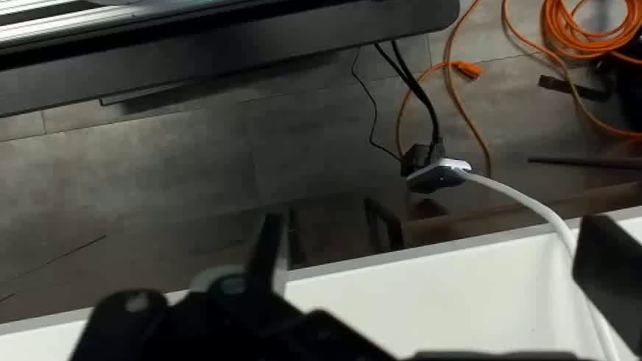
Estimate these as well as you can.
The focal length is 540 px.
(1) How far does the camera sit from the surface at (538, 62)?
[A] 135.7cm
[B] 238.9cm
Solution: [A]
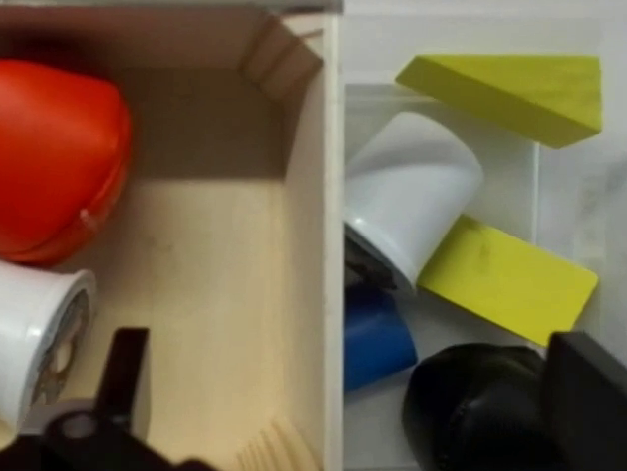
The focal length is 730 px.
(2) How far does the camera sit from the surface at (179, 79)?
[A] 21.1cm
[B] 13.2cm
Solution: [A]
